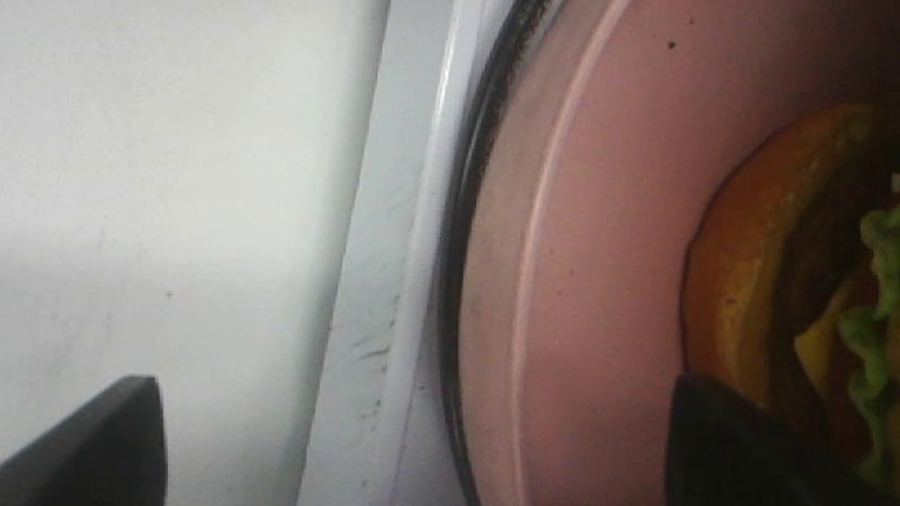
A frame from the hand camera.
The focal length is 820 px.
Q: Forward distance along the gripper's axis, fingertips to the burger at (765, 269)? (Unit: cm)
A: 8.5 cm
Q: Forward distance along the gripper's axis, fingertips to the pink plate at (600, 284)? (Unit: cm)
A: 9.4 cm
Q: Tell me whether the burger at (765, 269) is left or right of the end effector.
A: right
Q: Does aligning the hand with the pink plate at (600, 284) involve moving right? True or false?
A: true
